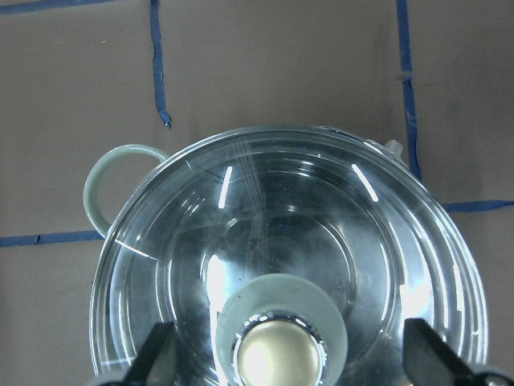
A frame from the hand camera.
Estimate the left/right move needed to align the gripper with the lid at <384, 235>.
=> Close to 8.3 centimetres to the right.
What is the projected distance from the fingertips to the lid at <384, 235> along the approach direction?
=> About 12.5 centimetres along the axis.
